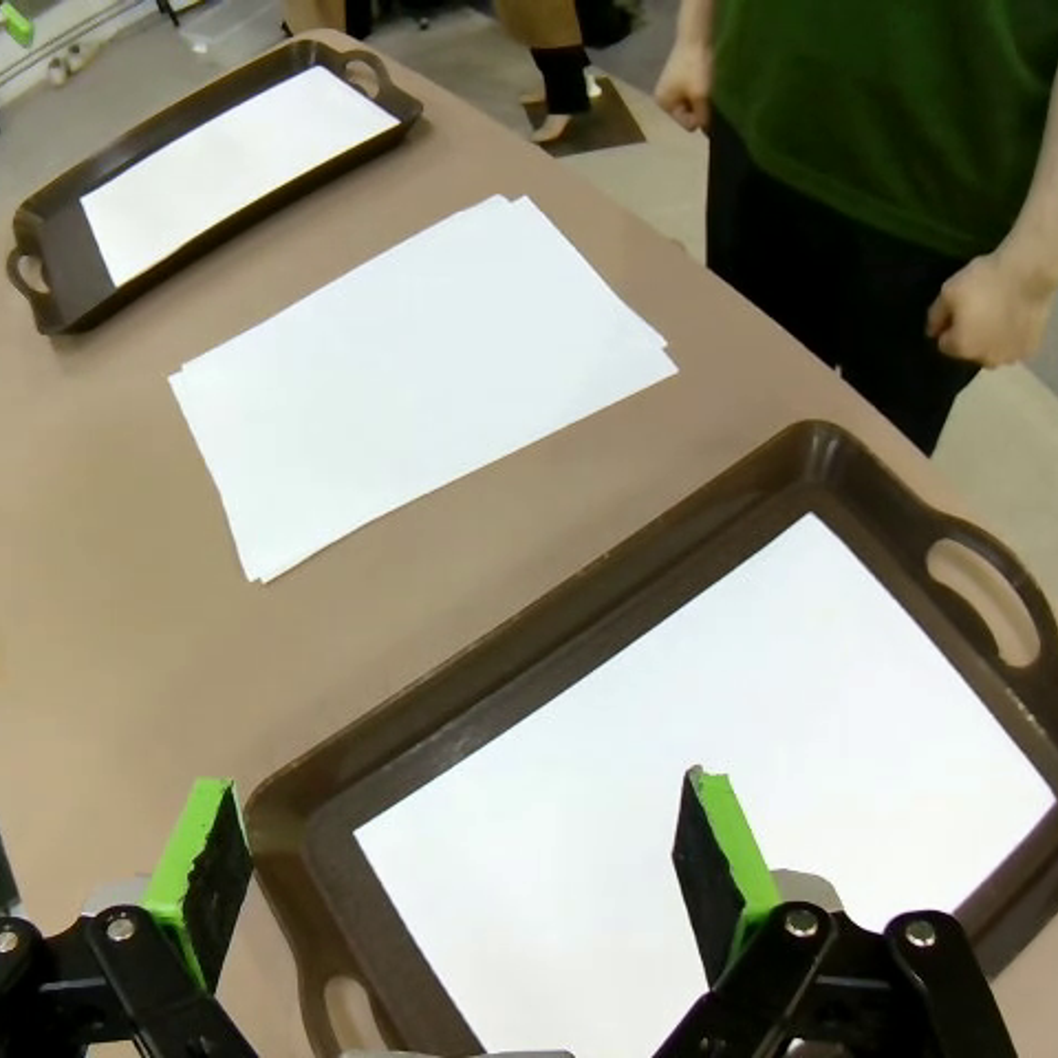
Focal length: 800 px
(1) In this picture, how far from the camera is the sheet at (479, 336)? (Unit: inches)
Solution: Somewhere near 20.5 inches.
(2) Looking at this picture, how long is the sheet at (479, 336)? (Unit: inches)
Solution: 11.7 inches or so.
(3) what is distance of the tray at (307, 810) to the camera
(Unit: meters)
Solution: I'd estimate 0.383 meters.
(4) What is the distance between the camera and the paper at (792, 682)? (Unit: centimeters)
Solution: It's roughly 36.6 centimeters from the lens.
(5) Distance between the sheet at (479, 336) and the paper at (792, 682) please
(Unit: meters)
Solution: Straight line: 0.301 meters.
